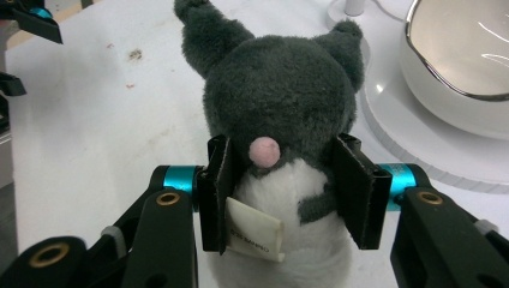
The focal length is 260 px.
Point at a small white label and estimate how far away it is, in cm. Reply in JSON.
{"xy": [255, 237], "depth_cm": 7.6}
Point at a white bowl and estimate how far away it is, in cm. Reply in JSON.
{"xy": [462, 54], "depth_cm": 22.2}
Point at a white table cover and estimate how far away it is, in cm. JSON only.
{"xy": [90, 120], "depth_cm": 28.9}
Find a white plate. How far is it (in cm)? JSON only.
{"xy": [420, 147], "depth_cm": 19.7}
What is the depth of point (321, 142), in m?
0.088
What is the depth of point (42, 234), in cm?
22.7
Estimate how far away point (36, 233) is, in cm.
22.8
